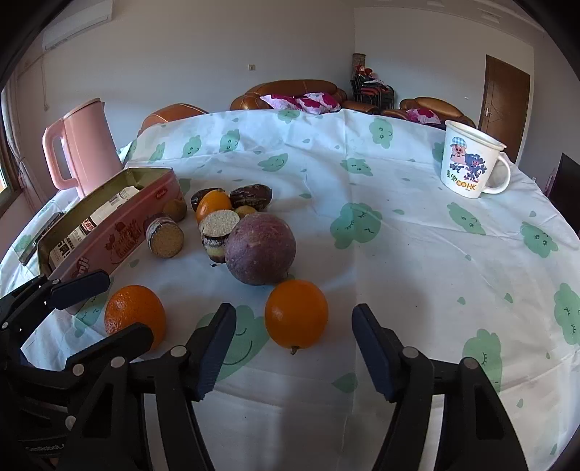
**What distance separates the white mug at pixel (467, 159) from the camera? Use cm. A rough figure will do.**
21 cm

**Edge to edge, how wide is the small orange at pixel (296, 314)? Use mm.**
36 mm

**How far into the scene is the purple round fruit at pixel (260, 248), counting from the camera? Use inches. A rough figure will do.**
5 in

